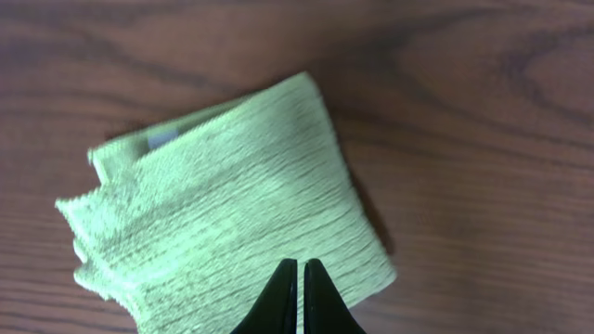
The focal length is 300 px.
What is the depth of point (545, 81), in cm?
18.8
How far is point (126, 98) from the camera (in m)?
0.204
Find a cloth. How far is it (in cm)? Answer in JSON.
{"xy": [224, 198], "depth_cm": 19.0}
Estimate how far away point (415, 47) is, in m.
0.193
